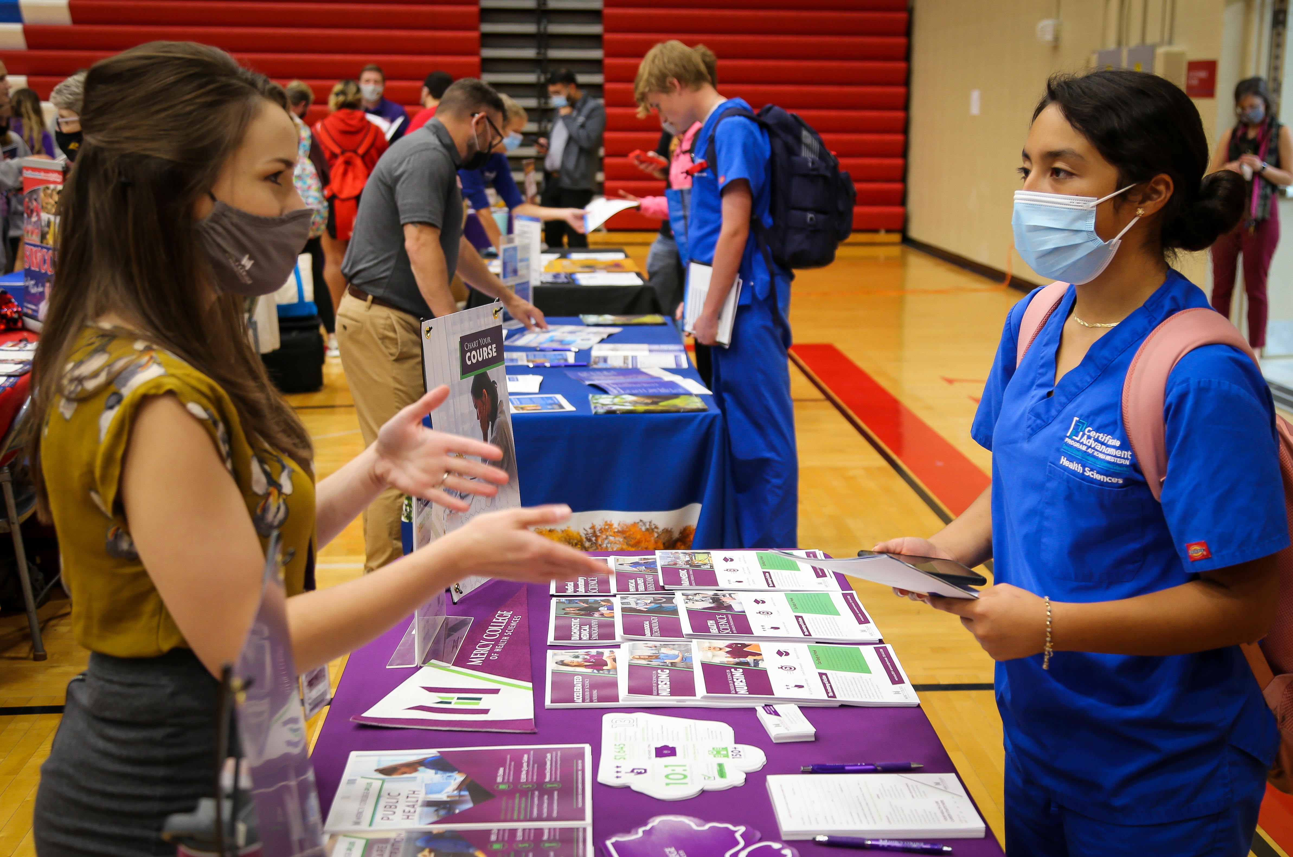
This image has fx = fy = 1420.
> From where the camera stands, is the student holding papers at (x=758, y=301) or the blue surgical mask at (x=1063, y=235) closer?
The blue surgical mask
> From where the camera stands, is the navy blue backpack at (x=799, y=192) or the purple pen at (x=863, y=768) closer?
The purple pen
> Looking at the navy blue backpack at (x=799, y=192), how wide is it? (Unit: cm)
About 26.7 cm
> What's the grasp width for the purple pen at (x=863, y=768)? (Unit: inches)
About 0.5 in
